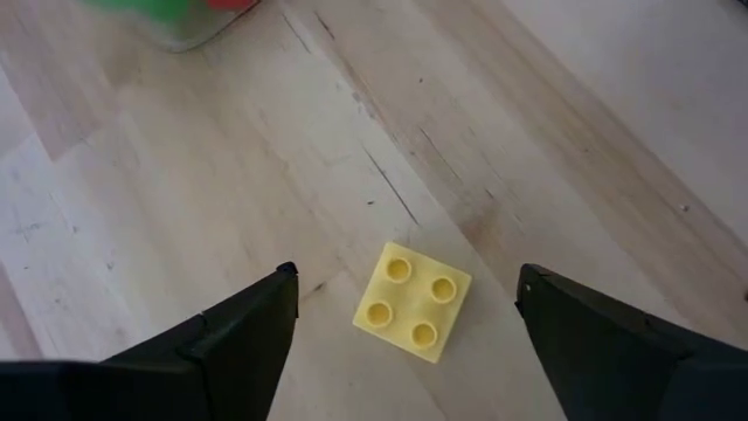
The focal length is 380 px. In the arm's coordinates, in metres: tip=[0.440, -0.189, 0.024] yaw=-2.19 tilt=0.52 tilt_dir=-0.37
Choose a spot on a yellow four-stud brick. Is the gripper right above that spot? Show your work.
Yellow four-stud brick: at (411, 303)
Going straight down, the gripper lands at: (416, 279)
Gap right in the picture ≈ -0.001 m
Gap up in the picture ≈ -0.008 m
Picture right, in the arm's axes = (cos(yaw), sin(yaw)) = (cos(-2.19), sin(-2.19)) = (-0.580, -0.814)
Picture up, in the arm's axes = (-sin(yaw), cos(yaw)) = (0.814, -0.580)
Move = gap right × picture right + gap up × picture up = -0.001 × (-0.580, -0.814) + (-0.008) × (0.814, -0.580) = (-0.006, 0.005) m
Target = tip + move = (0.440, -0.189) + (-0.006, 0.005) = (0.434, -0.184) m
Distance to move = √((-0.006)² + 0.005²) = 0.008 m
Lined up (within 0.02 m)? 0.008 < 0.02, so yes
